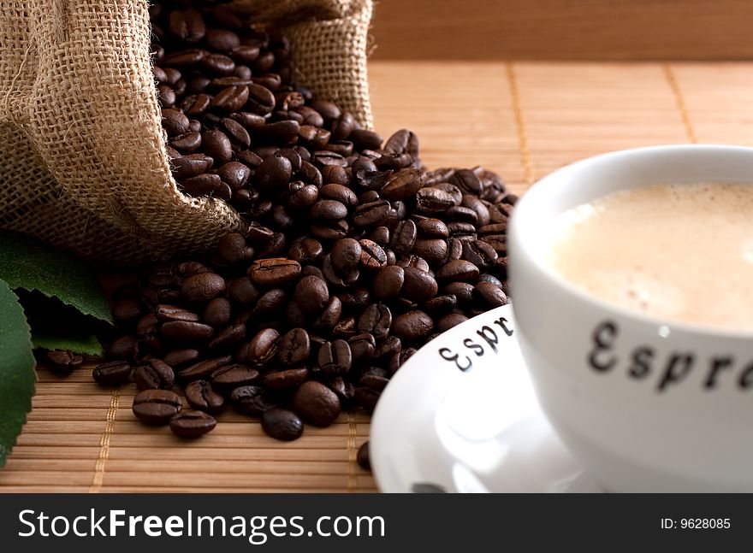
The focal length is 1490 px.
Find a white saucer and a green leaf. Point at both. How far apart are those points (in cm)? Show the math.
White saucer: at (469, 420), depth ≈ 32.8 cm
Green leaf: at (68, 342), depth ≈ 38.0 cm
Difference in the image plane ≈ 10.0 cm
Depth difference = 38.0 - 32.8 = 5.2 cm
Distance = sqrt(difference in the image plane^2 + depth difference^2) = sqrt(10.0^2 + 5.2^2) = 11.3 cm
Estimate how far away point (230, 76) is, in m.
0.421
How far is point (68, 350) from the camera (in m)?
0.378
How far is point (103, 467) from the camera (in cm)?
34.3
